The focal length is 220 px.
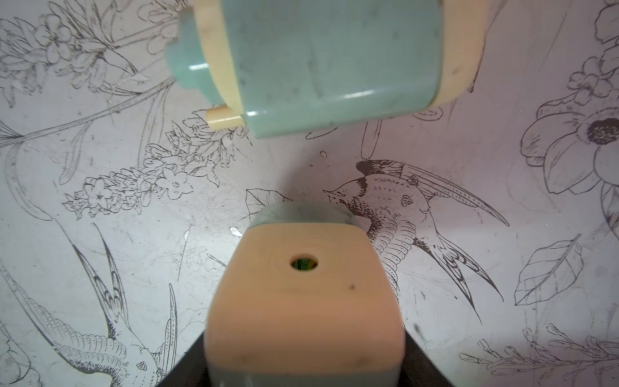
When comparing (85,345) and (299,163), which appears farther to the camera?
(85,345)

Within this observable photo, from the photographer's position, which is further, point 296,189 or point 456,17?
point 296,189

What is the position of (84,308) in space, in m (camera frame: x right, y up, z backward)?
(-0.165, -0.083, -0.163)

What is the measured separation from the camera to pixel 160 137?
5.35 inches

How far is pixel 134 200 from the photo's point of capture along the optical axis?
144 mm

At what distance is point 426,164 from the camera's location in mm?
138

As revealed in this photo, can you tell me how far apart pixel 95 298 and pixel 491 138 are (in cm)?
29.1

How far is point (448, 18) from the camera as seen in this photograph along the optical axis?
5.1 cm

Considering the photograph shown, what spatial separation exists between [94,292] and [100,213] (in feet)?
0.197

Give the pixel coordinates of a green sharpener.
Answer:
[302, 291]

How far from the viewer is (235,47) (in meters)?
0.053

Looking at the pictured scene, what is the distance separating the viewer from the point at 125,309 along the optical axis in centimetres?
16.2

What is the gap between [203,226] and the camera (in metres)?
0.148

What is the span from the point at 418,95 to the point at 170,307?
0.197 metres

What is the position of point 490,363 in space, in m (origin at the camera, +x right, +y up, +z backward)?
(0.145, -0.126, -0.169)

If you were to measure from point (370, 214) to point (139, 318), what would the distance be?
185 millimetres

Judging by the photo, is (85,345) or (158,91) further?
(85,345)

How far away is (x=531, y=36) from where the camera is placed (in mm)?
122
